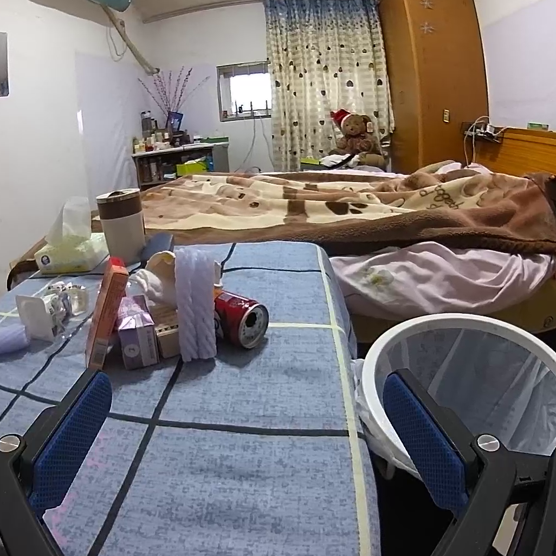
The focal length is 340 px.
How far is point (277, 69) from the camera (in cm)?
239.5
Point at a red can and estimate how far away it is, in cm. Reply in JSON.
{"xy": [243, 317], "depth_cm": 32.4}
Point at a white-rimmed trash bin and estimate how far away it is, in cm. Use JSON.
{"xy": [471, 392], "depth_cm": 33.1}
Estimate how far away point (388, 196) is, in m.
1.10
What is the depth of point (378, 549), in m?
0.14
